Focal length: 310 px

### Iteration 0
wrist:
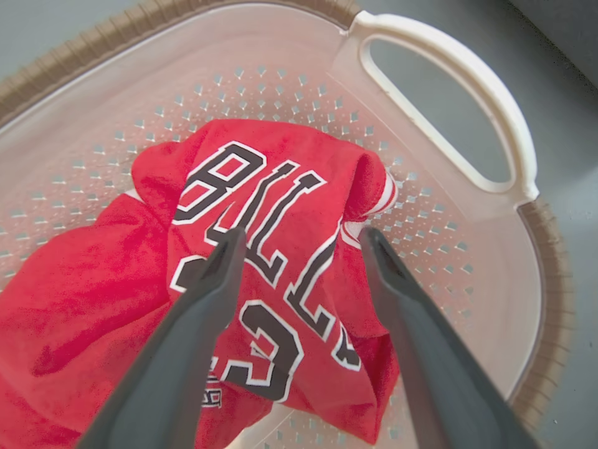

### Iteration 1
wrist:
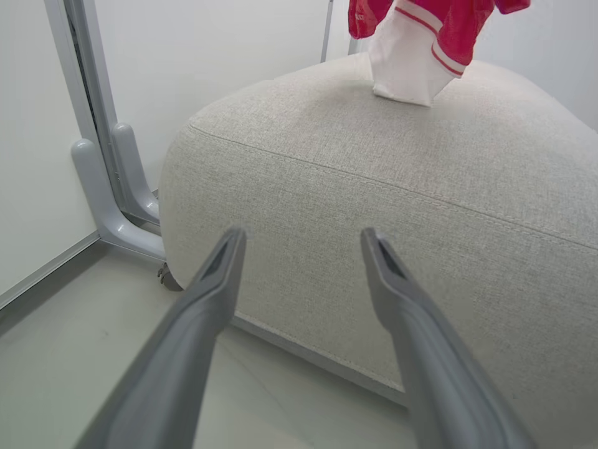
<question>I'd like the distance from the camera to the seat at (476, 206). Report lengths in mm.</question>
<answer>~231 mm</answer>
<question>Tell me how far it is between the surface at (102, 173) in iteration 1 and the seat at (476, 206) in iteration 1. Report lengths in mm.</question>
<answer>~557 mm</answer>
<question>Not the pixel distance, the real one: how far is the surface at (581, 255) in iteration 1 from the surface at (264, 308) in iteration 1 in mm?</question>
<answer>~296 mm</answer>
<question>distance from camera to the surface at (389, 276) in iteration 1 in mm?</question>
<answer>~78 mm</answer>
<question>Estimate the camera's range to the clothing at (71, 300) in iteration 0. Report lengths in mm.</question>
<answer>~170 mm</answer>
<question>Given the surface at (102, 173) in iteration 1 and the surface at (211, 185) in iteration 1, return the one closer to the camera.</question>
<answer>the surface at (211, 185) in iteration 1</answer>
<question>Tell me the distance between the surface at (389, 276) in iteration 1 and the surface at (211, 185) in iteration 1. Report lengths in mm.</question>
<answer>~262 mm</answer>
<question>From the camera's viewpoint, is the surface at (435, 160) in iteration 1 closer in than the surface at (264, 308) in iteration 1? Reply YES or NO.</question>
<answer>YES</answer>
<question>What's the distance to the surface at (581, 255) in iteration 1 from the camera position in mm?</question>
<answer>~207 mm</answer>
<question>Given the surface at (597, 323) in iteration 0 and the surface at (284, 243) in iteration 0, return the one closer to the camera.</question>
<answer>the surface at (284, 243) in iteration 0</answer>
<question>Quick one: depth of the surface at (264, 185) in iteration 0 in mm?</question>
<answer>~154 mm</answer>
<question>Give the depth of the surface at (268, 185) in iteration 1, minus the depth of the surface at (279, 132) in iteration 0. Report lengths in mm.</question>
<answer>110 mm</answer>
